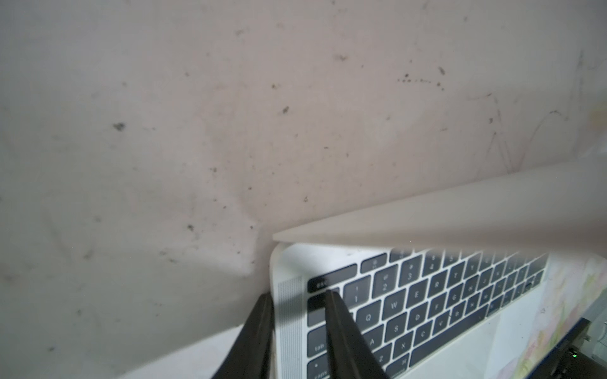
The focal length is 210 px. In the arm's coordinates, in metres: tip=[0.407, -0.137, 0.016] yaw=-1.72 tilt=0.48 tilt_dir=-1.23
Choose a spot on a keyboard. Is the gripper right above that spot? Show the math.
Keyboard: at (416, 297)
Where the gripper would land: (299, 305)
Offset right in the image ~ 0.079 m
Offset up in the image ~ -0.025 m (measured parallel to the ground, though from here the point appears above the landing spot)
Image right, in the arm's axes = (cos(yaw), sin(yaw)) = (cos(-1.72), sin(-1.72)) = (-0.149, -0.989)
Image up, in the arm's axes = (-sin(yaw), cos(yaw)) = (0.989, -0.149)
Move = offset right * image right + offset up * image up = 0.079 * (-0.149, -0.989) + (-0.025) * (0.989, -0.149) = (-0.036, -0.074) m
Goal = tip + move = (0.407, -0.137) + (-0.036, -0.074) = (0.371, -0.211) m
Length of the move = sqrt((-0.036)**2 + (-0.074)**2) = 0.082 m
Lined up (within 0.02 m)? 0.082 >= 0.02, so no
